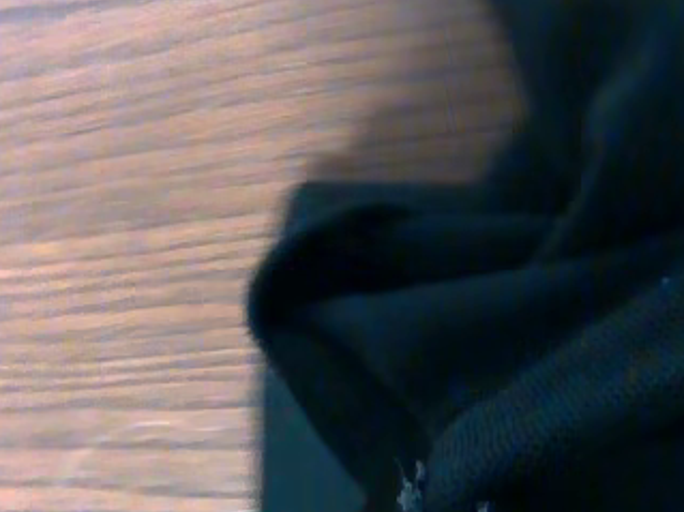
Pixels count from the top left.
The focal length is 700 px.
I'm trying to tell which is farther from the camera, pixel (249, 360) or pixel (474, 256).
Pixel (249, 360).
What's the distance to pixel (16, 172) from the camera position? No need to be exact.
Approximately 20 cm.
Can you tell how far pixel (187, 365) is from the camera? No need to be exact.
Approximately 18 cm.
